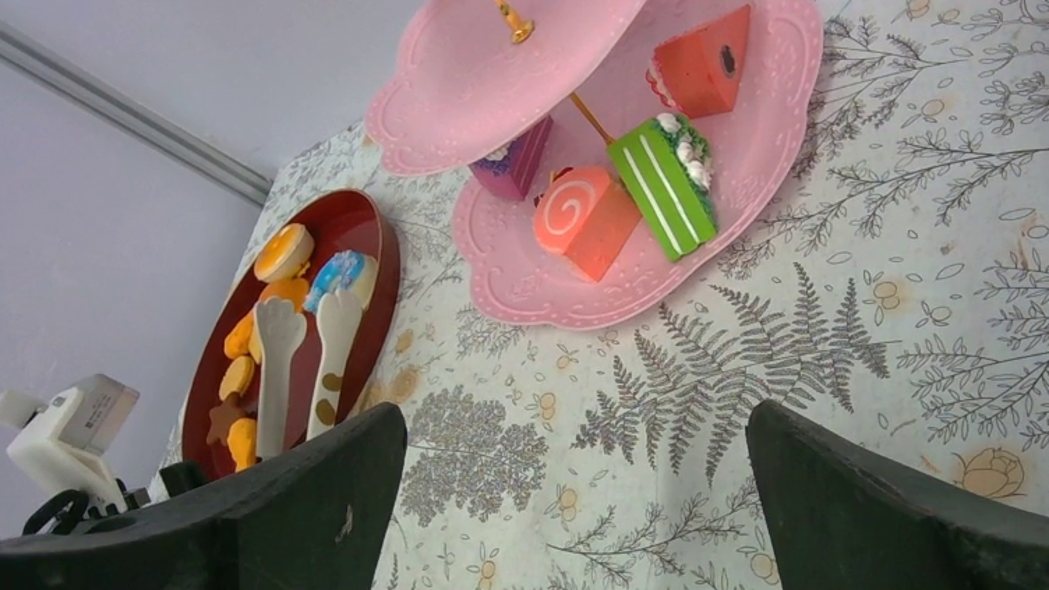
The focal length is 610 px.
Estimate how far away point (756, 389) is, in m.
0.271
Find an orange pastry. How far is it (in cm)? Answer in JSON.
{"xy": [283, 257], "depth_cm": 58.6}
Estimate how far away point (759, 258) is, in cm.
29.8
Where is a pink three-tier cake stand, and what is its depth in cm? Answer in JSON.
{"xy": [488, 76], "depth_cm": 31.6}
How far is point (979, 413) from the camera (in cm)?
21.5
